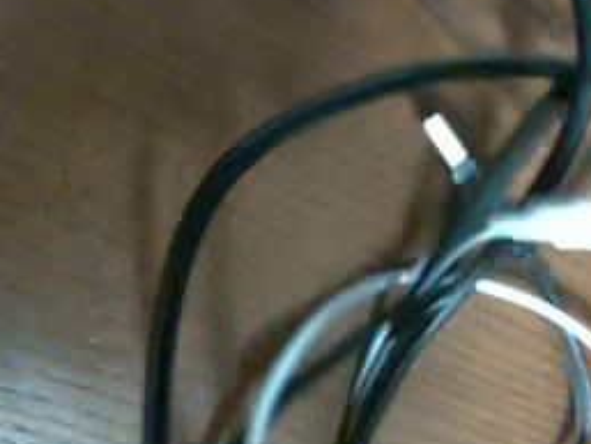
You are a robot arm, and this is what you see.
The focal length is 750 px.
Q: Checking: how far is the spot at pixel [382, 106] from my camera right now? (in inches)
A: Approximately 6.5 in.
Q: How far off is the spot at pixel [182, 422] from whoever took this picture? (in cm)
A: Approximately 15.9 cm.
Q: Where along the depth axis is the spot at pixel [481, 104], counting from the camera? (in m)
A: Approximately 0.172 m.
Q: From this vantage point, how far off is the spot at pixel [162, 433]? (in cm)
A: Approximately 15.8 cm.
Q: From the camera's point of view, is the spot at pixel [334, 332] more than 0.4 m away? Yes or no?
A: No.
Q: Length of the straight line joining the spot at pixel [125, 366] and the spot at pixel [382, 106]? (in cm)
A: Approximately 7.8 cm.
